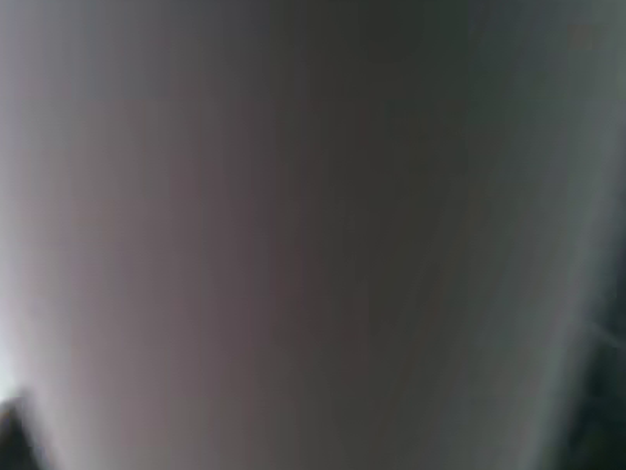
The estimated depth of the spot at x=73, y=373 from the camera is 6.3 cm.
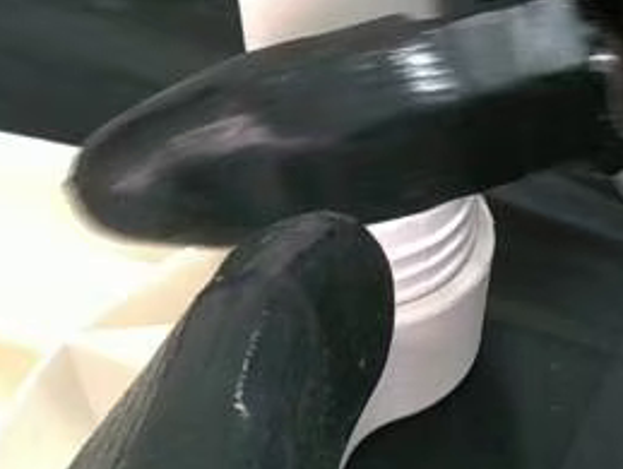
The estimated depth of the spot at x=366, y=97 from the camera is 12.5 cm.
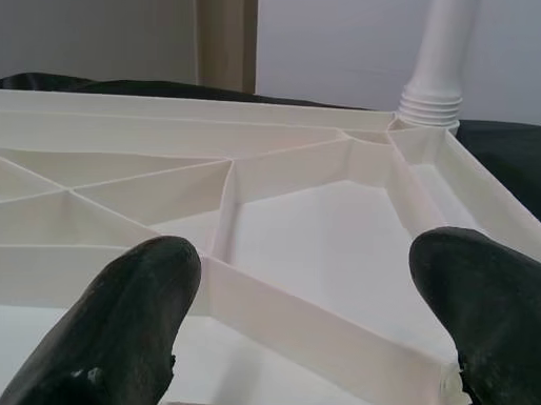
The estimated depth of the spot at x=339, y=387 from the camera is 11.3 cm.
